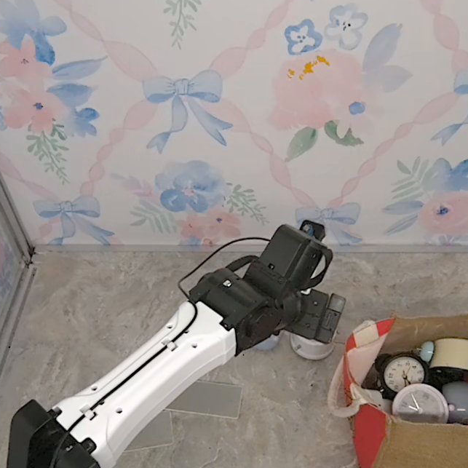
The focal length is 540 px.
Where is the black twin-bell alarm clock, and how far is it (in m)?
(394, 372), 0.925 m
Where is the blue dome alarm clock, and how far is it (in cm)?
(465, 398), 86.2 cm
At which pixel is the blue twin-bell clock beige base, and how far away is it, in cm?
(452, 353), 85.8 cm
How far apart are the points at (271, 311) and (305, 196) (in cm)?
64.4
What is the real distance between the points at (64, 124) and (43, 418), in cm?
73.8
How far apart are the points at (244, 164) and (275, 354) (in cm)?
38.7
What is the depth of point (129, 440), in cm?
49.8
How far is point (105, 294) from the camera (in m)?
1.152
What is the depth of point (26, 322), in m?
1.109
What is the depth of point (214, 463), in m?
0.923
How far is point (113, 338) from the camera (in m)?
1.083
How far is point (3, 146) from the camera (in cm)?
106.0
